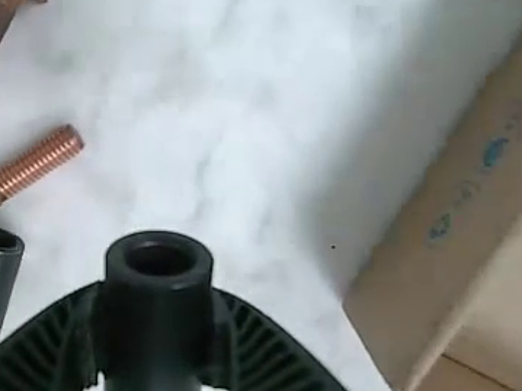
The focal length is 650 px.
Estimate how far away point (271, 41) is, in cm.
18.1
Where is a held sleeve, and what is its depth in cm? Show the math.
Position in the image: (156, 351)
Opposite edges: (105, 340), (214, 336)
Span in pixels = √((214 - 105)² + (340 - 336)²) = 109 px
True span ≈ 2.0 cm
Depth = focal length × true span / span in pixels = 650 × 2.0 / 109 = 11.9 cm
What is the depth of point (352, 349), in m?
0.21
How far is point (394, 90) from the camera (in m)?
0.18
